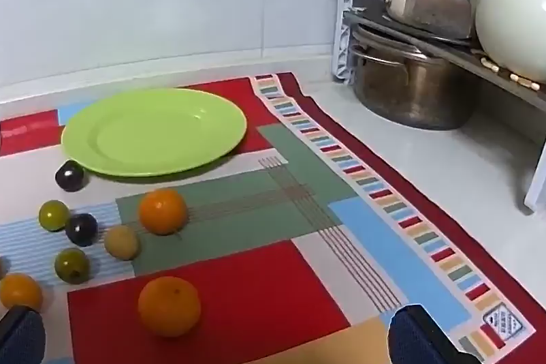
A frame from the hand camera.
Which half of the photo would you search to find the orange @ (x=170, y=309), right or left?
left

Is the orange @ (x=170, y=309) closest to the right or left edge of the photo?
left

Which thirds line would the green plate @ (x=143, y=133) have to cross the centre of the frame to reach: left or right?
right

